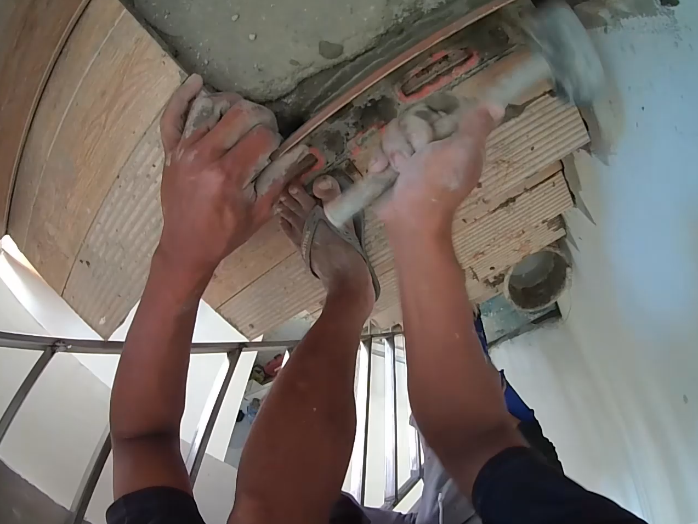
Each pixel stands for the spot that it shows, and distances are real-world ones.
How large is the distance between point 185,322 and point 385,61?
28.2 cm

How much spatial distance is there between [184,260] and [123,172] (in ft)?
0.412

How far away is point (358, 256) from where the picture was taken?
48.1 cm

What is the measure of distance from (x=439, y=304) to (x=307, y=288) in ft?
1.212

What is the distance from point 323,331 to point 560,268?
1178 mm

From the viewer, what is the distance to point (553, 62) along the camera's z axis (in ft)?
0.689

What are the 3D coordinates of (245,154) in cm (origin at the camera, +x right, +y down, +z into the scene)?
(-7.2, -7.3, 21.7)

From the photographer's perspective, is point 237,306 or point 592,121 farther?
point 237,306

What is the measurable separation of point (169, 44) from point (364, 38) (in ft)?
0.552

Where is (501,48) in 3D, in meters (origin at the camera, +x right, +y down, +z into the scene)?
(0.191, -0.273, 0.334)

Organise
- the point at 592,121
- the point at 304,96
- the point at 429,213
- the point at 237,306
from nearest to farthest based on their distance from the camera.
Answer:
1. the point at 429,213
2. the point at 304,96
3. the point at 592,121
4. the point at 237,306

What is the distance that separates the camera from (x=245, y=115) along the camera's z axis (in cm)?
21.1

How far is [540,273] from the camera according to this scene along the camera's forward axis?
4.112ft

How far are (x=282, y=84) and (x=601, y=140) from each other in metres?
0.437

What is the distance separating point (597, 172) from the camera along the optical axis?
0.455 m

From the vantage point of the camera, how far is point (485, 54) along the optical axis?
0.341 metres

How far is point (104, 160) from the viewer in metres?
0.256

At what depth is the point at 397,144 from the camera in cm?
25.2

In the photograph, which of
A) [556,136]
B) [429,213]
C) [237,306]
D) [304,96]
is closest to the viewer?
[429,213]

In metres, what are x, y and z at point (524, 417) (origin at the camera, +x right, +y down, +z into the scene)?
(0.727, 0.652, 1.162)

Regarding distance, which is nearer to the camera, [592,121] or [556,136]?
[592,121]

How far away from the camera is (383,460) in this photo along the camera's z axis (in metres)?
0.823
